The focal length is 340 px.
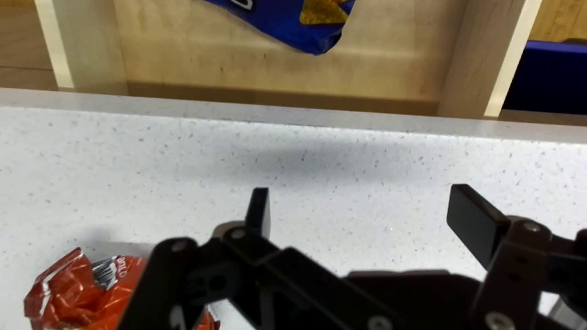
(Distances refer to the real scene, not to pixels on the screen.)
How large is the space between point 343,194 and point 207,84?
0.207 meters

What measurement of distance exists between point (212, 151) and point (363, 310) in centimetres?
17.8

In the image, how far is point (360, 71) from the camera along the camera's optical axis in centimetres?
35.4

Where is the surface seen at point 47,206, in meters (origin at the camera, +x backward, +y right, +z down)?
(-0.256, -0.189, 0.031)

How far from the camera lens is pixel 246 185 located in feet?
0.804

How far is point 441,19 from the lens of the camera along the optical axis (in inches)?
12.85

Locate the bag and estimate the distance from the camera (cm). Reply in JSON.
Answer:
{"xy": [87, 294], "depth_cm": 22.1}

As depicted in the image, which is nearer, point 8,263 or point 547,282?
point 547,282

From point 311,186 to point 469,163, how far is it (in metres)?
0.111

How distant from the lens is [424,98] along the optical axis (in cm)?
36.4

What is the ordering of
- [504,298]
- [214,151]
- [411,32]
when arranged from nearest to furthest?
1. [504,298]
2. [214,151]
3. [411,32]

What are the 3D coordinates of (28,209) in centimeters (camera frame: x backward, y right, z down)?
(-25.7, -20.4, 3.4)

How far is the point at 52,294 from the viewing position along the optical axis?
21.8cm

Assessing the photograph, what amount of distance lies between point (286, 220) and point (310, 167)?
5.0 cm

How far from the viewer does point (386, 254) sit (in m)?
0.276

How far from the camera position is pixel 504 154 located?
23.0 centimetres

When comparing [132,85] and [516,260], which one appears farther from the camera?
[132,85]

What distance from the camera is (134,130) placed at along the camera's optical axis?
0.225m
